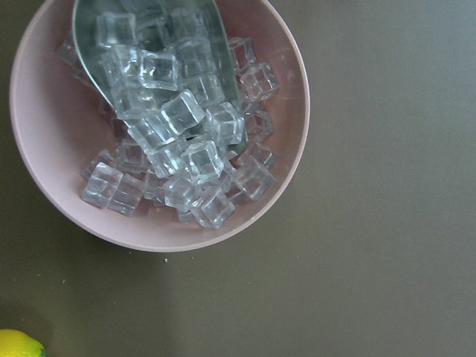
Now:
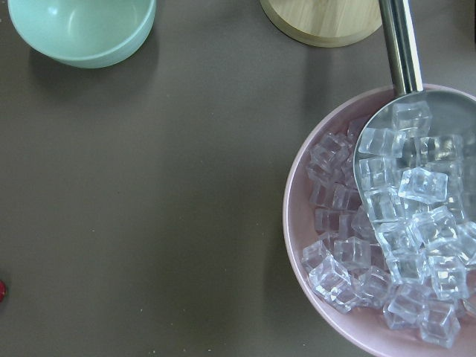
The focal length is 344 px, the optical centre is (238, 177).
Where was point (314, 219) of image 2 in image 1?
[110, 127]
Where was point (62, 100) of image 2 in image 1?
out of view
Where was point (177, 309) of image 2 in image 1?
out of view
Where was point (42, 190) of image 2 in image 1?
out of view
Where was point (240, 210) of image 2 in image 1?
hidden
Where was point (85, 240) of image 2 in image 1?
out of view
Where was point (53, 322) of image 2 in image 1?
out of view
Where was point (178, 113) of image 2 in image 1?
out of view
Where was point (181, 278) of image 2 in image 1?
out of view
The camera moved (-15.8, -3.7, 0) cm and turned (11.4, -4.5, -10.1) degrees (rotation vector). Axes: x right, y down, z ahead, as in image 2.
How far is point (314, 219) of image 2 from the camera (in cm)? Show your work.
In image 1: (110, 127)
Lens distortion: small
Without the rotation = (110, 127) rotated by (-11.4, 4.5, 10.1) degrees = (146, 177)
Disparity in x = 146 - 314 = -168 px
Pixels from centre = 146 - 238 = -92 px
Depth = (focal length * move right - pixels from centre * move ahead) / disparity = (344 * (-15.8) - (-92) * 0) / (-168) = (-5435.2 - 0) / (-168) = -5435.2 / (-168) = 32.4 cm
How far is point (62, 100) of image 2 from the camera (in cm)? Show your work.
In image 1: out of view, so can't triangulate
Depth by eye: about 36.0 cm
